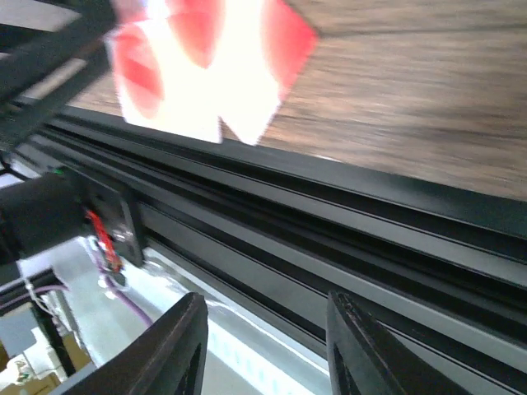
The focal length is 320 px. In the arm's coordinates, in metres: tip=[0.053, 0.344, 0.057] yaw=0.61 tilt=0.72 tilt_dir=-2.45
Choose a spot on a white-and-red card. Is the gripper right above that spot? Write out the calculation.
White-and-red card: pixel (196, 62)
Spot straight below the gripper: (353, 236)
Offset right in the image ≈ -0.080 m
Offset up in the image ≈ 0.062 m
Image right, in the arm's axes = (cos(yaw), sin(yaw)) = (cos(0.61), sin(0.61)) = (0.820, 0.573)
Image up, in the arm's axes = (-sin(yaw), cos(yaw)) = (-0.573, 0.820)
Move = offset right × image right + offset up × image up = -0.080 × (0.820, 0.573) + 0.062 × (-0.573, 0.820) = (-0.101, 0.005) m
Goal = tip + move = (0.053, 0.344) + (-0.101, 0.005) = (-0.048, 0.349) m
Length of the move = √((-0.101)² + 0.005²) = 0.101 m
Lined up (within 0.02 m)? 0.101 ≥ 0.02, so no
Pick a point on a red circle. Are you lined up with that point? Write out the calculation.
Red circle: pixel (143, 84)
Spot straight below the gripper: (353, 236)
Offset right in the image ≈ -0.128 m
Offset up in the image ≈ 0.048 m
Image right, in the arm's axes = (cos(yaw), sin(yaw)) = (cos(0.61), sin(0.61)) = (0.820, 0.573)
Image up, in the arm's axes = (-sin(yaw), cos(yaw)) = (-0.573, 0.820)
Move = offset right × image right + offset up × image up = -0.128 × (0.820, 0.573) + 0.048 × (-0.573, 0.820) = (-0.132, -0.034) m
Goal = tip + move = (0.053, 0.344) + (-0.132, -0.034) = (-0.079, 0.310) m
Length of the move = √((-0.132)² + (-0.034)²) = 0.136 m
Lined up (within 0.02 m)? 0.136 ≥ 0.02, so no
